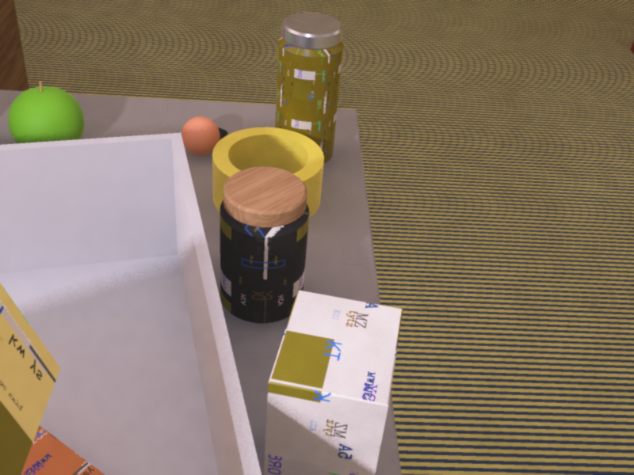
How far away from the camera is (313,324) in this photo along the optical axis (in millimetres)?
439

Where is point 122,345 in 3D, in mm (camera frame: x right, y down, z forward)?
(-147, 82, 581)

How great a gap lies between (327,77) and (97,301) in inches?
11.83

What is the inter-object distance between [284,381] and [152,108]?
549mm

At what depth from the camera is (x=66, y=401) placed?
53.6 centimetres

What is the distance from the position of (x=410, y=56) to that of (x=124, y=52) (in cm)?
91.9

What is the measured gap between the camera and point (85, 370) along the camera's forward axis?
0.559 m

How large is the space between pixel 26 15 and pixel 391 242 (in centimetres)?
160.8

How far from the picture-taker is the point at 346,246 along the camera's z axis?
701 millimetres

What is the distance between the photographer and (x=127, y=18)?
261.8 centimetres

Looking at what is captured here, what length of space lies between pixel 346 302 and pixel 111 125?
0.483 m

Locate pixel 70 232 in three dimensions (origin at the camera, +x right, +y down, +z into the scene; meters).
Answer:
(-0.202, -0.004, 0.628)

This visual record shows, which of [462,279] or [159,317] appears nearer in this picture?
[159,317]

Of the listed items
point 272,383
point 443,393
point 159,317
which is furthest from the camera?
point 443,393

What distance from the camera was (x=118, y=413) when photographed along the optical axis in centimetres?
53.1

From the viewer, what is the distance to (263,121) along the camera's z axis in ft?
2.858

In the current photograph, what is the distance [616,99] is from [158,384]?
7.174 ft

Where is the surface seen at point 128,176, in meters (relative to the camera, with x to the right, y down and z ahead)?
(-0.149, -0.048, 0.610)

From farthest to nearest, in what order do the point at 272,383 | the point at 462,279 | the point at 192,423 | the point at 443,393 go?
1. the point at 462,279
2. the point at 443,393
3. the point at 192,423
4. the point at 272,383

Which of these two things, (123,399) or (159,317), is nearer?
(123,399)

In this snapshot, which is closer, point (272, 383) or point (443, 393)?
point (272, 383)

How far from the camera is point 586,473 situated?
1276 millimetres

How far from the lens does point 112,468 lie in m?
0.496
